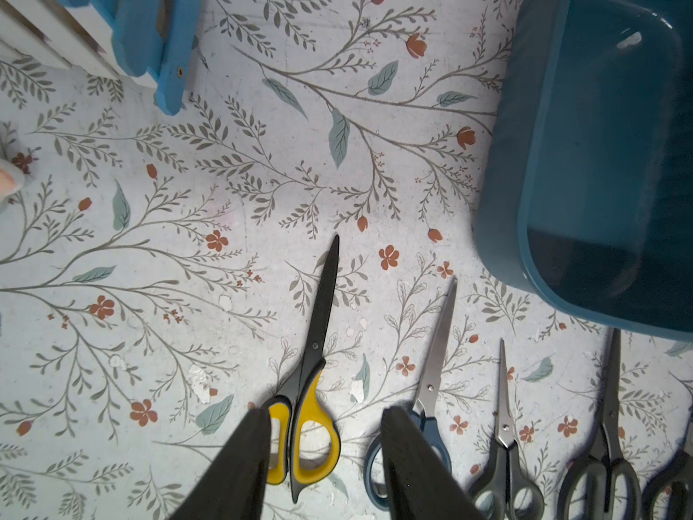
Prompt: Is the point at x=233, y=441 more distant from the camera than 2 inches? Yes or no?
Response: yes

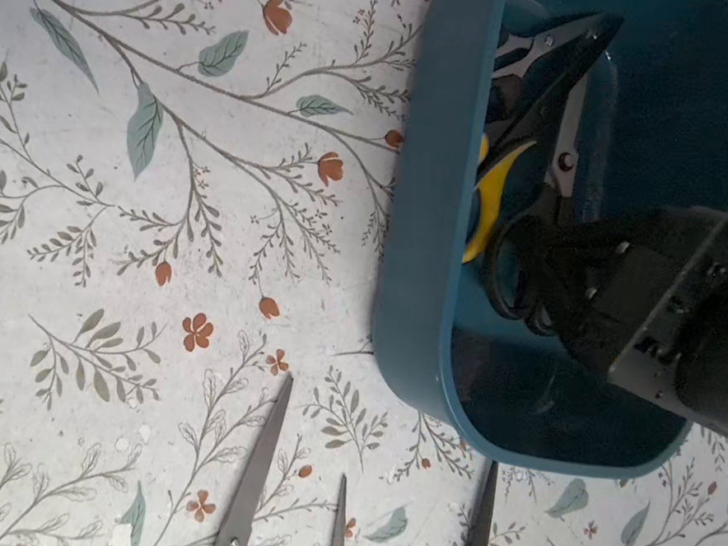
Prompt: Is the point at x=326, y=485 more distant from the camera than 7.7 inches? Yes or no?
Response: yes

